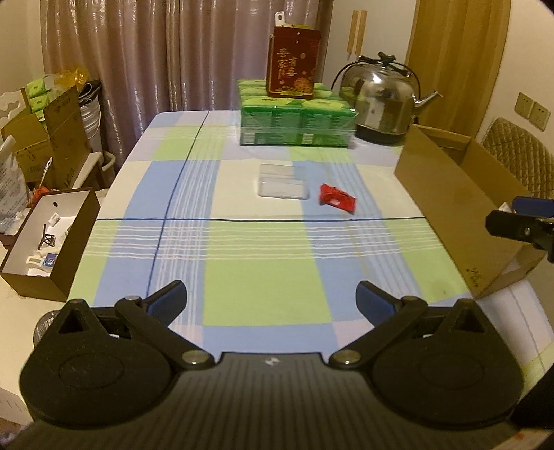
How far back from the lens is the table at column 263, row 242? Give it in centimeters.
The depth is 36.4 centimeters.
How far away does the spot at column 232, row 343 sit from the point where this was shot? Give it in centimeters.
25.3 centimeters or so.
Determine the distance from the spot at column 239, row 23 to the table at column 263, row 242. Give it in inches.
Close to 55.0 inches.
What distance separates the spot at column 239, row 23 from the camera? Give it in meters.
I'd estimate 1.141 meters.
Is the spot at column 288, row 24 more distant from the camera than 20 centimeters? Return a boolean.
true
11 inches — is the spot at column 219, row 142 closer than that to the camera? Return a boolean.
false
